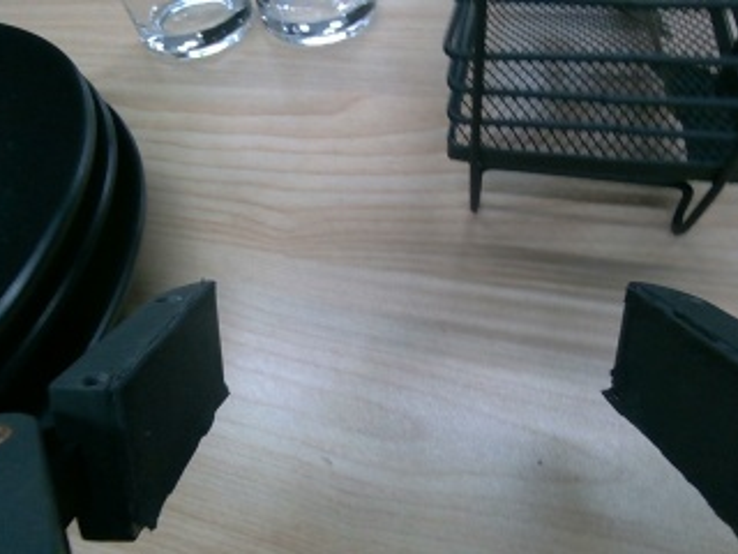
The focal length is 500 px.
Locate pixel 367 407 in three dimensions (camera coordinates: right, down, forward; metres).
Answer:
(0.000, 0.035, 0.136)

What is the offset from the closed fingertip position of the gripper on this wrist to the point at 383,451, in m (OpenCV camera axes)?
(-0.007, 0.038, 0.016)

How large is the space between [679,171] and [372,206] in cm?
9.3

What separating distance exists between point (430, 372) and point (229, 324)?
0.064 m

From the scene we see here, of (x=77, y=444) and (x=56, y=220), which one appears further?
(x=56, y=220)

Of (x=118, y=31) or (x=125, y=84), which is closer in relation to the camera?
(x=125, y=84)

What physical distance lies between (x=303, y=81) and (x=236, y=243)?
9.1 cm

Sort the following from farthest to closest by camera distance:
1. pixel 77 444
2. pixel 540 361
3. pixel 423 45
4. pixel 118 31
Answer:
pixel 118 31 → pixel 423 45 → pixel 540 361 → pixel 77 444

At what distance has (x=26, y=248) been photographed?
0.398ft

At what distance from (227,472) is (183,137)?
141 millimetres

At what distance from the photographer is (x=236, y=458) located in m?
0.132

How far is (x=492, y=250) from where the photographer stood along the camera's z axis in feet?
0.523

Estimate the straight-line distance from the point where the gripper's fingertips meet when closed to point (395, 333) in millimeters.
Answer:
36

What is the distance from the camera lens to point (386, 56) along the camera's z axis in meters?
0.226

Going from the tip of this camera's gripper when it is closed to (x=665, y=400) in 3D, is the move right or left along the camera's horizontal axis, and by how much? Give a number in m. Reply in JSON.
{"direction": "right", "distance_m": 0.039}

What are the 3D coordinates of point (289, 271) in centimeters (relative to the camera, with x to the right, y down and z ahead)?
(-2.6, -0.2, 16.5)

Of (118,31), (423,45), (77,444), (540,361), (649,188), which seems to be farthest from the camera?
(118,31)

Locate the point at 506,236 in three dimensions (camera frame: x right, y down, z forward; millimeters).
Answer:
(45, -13, 162)

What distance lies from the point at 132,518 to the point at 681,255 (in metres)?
0.157

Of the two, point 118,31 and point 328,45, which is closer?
point 328,45

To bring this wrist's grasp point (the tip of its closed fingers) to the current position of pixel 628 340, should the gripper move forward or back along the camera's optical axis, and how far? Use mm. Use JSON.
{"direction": "back", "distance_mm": 22}

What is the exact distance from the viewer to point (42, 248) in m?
0.120

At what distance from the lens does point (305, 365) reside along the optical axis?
145 millimetres

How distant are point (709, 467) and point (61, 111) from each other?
0.589 feet

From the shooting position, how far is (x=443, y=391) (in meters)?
0.136

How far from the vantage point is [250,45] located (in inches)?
9.60

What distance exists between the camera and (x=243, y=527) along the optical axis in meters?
0.122
